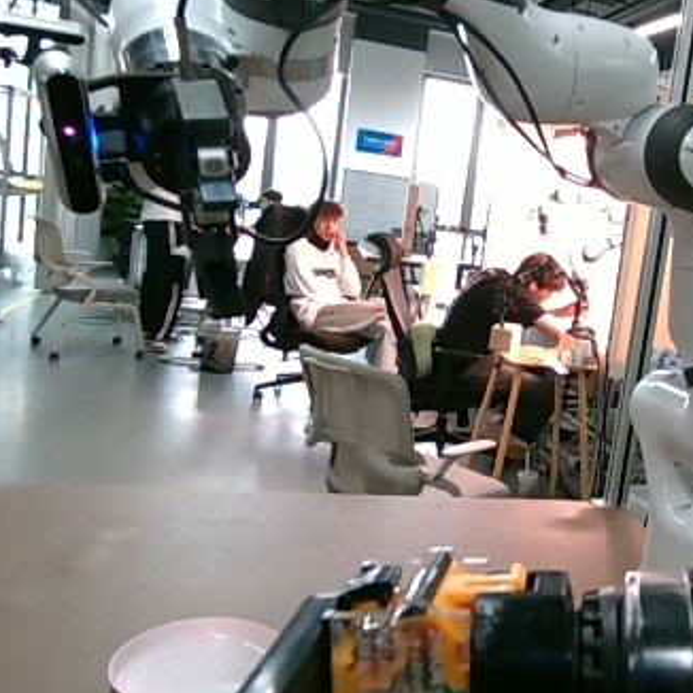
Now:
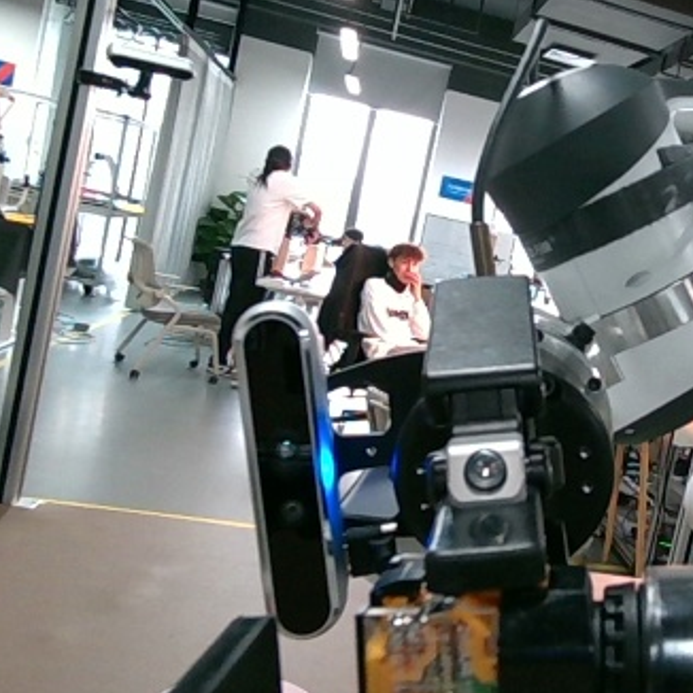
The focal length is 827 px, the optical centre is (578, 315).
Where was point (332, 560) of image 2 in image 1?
moved
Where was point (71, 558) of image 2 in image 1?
[17, 531]
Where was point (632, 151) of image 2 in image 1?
moved
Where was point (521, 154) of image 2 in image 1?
moved
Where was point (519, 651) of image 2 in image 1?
moved
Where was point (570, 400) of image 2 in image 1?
moved
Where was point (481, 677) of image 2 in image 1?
moved
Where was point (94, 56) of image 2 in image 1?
out of view
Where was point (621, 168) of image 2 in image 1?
moved
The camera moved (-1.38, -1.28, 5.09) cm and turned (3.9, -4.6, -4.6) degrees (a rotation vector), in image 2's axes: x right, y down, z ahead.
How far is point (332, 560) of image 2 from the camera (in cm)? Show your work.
Match in image 1: it moved, so can't triangulate
Estimated depth ≈ 22.1 cm
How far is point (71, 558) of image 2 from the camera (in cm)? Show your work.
Match in image 1: (17, 531)
Lens distortion: too large to triangulate
Estimated depth ≈ 110.7 cm
